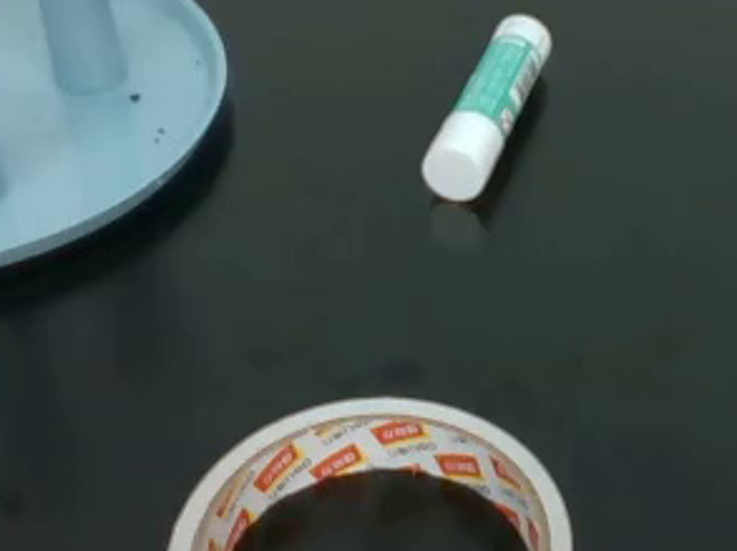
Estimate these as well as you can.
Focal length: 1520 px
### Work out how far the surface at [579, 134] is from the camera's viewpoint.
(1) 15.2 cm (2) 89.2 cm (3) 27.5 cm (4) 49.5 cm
4

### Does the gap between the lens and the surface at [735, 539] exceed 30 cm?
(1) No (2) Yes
2

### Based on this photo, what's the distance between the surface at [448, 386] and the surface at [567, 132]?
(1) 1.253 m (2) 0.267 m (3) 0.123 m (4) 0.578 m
3

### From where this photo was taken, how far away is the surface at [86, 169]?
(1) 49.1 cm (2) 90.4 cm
1

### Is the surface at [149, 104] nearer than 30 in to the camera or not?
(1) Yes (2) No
1

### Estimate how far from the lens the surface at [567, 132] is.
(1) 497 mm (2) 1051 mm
1

